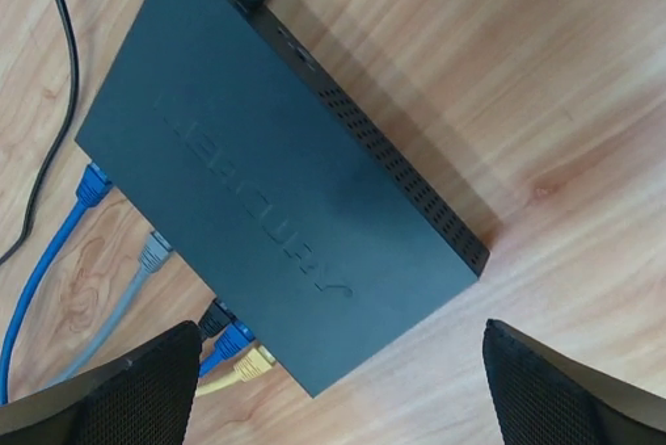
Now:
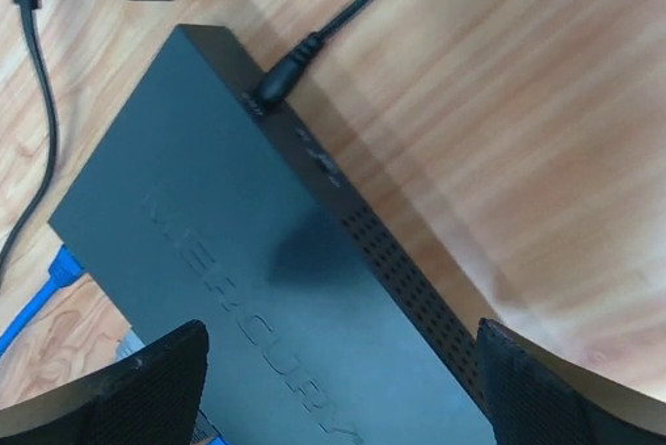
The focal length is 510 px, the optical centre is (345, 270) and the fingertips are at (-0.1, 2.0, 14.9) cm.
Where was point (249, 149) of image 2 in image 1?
[240, 41]
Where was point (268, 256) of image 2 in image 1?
[262, 136]
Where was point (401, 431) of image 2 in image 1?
[383, 276]
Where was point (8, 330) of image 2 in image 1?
[39, 264]
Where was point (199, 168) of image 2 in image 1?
[200, 66]
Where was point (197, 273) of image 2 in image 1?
[203, 161]
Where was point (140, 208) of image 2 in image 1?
[153, 110]
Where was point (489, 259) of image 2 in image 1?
[444, 120]
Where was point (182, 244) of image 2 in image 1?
[189, 137]
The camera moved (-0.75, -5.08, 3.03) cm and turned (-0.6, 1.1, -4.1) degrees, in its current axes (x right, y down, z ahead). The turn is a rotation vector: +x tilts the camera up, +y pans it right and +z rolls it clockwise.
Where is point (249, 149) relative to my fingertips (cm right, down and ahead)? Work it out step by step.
Match in image 1: (240, 41)
Lens distortion: small
Without the rotation = (240, 41) rotated by (0.6, -1.1, 4.1) degrees = (246, 26)
Parallax in y = 26 - 149 = -123 px
Pixels from centre = 26 - 270 = -244 px
Depth = (focal length * move down - pixels from centre * move ahead) / parallax = (510 * (-5.08) - (-244) * 3.03) / (-123) = (-2590.8 - (-739.32)) / (-123) = -1851.48 / (-123) = 15.1 cm
Right of the camera = (x - centre x) * depth / focal length = (249 - 345) * 15.1 / 510 = -2.8 cm
Down from the camera = (y - centre y) * depth / focal length = (149 - 270) * 15.1 / 510 = -3.6 cm
Offset = (right, down, depth) - fingertips = (-2.8, -3.6, 15.1) - (-0.1, 2.0, 14.9) = (-2.7, -5.6, 0.2) cm
Between the fingers? no
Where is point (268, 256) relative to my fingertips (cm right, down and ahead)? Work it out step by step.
Match in image 1: (262, 136)
Lens distortion: small
Without the rotation = (262, 136) rotated by (0.6, -1.1, 4.1) degrees = (262, 124)
Parallax in y = 124 - 256 = -132 px
Pixels from centre = 124 - 270 = -146 px
Depth = (focal length * move down - pixels from centre * move ahead) / parallax = (510 * (-5.08) - (-146) * 3.03) / (-132) = (-2590.8 - (-442.38)) / (-132) = -2148.42 / (-132) = 16.3 cm
Right of the camera = (x - centre x) * depth / focal length = (268 - 345) * 16.3 / 510 = -2.5 cm
Down from the camera = (y - centre y) * depth / focal length = (256 - 270) * 16.3 / 510 = -0.4 cm
Offset = (right, down, depth) - fingertips = (-2.5, -0.4, 16.3) - (-0.1, 2.0, 14.9) = (-2.4, -2.4, 1.4) cm
Between the fingers? no
